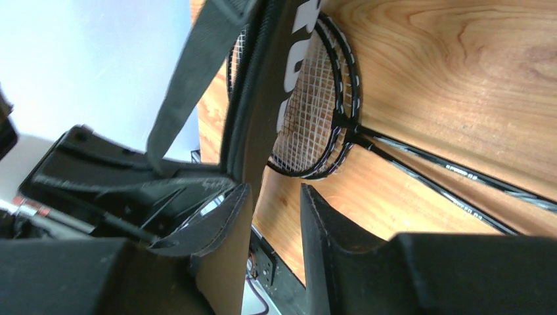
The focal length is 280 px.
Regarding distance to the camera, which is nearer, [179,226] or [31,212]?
[31,212]

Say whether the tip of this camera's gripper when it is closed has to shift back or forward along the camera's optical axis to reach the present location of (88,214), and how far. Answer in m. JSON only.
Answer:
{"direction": "forward", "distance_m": 0.040}

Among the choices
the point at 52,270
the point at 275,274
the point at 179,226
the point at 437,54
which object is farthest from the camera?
the point at 275,274

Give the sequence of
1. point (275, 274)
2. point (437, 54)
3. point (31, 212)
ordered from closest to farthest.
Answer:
point (31, 212)
point (437, 54)
point (275, 274)

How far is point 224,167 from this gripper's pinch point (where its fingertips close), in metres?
0.052

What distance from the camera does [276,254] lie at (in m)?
0.480

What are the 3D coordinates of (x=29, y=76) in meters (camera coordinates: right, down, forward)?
(-0.445, -0.144, 0.505)

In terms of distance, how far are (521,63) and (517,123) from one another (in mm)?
35

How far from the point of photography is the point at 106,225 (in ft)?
0.650

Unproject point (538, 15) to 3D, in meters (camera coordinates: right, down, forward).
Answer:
(0.141, -0.075, 0.150)

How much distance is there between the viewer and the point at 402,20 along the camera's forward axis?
211mm

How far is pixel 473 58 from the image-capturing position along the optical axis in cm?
17.9

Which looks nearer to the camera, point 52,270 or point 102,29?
point 52,270

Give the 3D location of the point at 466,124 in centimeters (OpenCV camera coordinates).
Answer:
(13.0, -2.2, 19.1)

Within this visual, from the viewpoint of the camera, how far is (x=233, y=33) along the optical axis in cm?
12.5

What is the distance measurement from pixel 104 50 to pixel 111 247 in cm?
64.2

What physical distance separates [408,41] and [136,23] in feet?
1.775

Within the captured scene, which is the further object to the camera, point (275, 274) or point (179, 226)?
point (275, 274)

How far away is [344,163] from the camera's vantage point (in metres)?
0.298

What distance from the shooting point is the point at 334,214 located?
98 millimetres

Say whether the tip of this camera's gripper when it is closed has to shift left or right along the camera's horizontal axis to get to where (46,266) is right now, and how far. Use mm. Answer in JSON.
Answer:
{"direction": "left", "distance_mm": 20}

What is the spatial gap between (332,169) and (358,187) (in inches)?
1.26

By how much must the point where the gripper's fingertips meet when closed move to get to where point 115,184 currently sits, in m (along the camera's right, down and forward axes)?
(-0.101, 0.001, 0.038)

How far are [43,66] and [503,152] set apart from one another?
678mm

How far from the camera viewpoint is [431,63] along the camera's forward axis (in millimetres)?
201

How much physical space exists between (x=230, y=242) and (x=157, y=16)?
0.618 m

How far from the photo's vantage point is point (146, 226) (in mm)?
213
